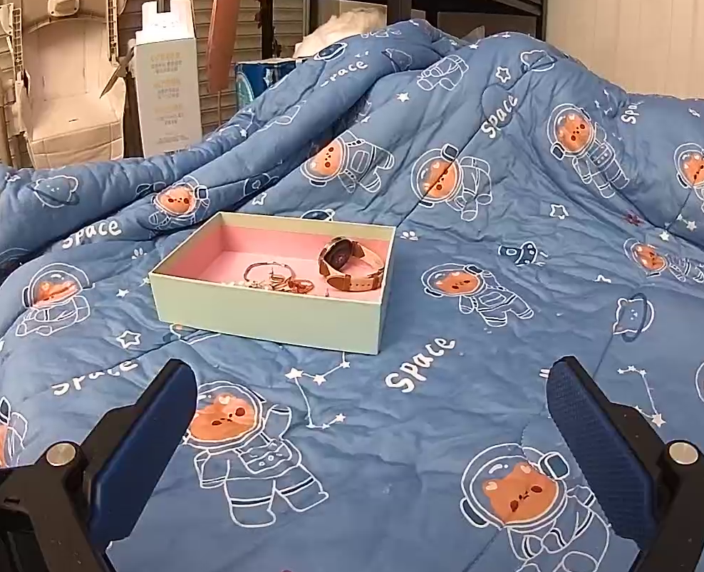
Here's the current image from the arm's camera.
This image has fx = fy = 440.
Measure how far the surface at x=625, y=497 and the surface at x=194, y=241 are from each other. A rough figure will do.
0.42 metres

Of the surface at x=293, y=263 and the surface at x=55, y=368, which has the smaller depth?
the surface at x=55, y=368

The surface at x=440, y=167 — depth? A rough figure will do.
0.52 metres

